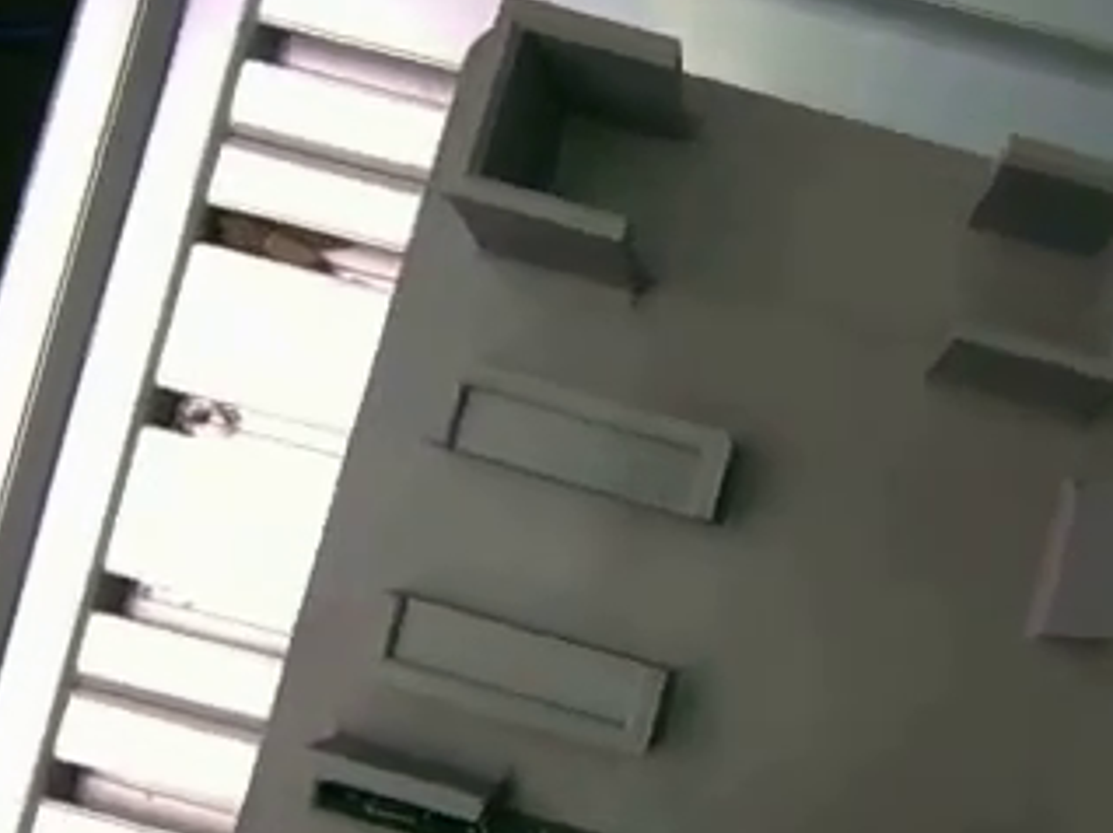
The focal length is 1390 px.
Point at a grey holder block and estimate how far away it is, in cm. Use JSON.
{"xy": [547, 78], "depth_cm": 26.5}
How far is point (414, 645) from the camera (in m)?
0.268
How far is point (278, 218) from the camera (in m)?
0.290
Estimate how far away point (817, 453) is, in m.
0.279
